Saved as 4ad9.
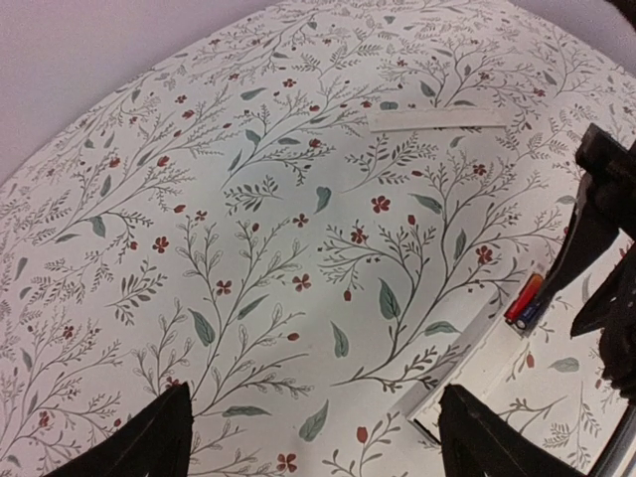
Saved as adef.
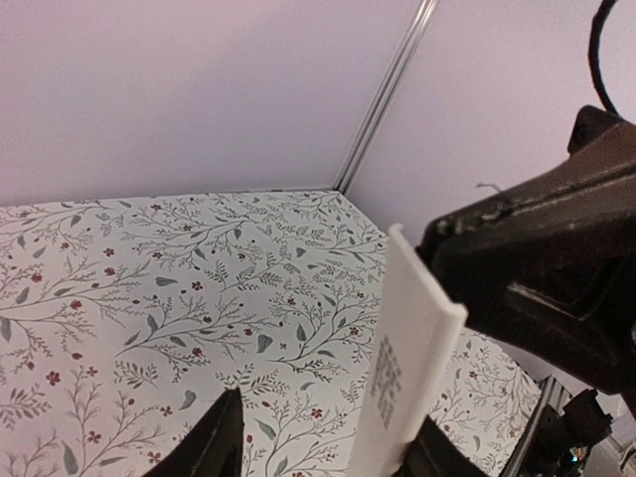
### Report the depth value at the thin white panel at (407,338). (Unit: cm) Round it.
Approx. 6 centimetres.

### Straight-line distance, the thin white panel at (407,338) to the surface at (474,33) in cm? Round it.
Approx. 82 centimetres.

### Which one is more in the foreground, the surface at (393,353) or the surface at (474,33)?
The surface at (393,353).

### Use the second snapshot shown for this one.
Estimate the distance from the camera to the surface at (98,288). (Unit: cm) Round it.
Approx. 37 centimetres.

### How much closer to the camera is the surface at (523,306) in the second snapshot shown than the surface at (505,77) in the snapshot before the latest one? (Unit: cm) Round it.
30 centimetres.

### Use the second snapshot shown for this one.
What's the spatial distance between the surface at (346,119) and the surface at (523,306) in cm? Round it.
Approx. 80 centimetres.

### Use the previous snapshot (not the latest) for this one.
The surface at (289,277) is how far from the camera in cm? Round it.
Approx. 26 centimetres.

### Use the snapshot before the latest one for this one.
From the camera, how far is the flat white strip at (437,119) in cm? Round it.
Approx. 32 centimetres.

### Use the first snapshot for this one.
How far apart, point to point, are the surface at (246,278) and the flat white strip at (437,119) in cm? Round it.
Approx. 24 centimetres.

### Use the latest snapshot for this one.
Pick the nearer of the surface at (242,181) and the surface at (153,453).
The surface at (153,453).

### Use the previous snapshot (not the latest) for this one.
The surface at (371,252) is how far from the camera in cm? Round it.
Approx. 26 centimetres.

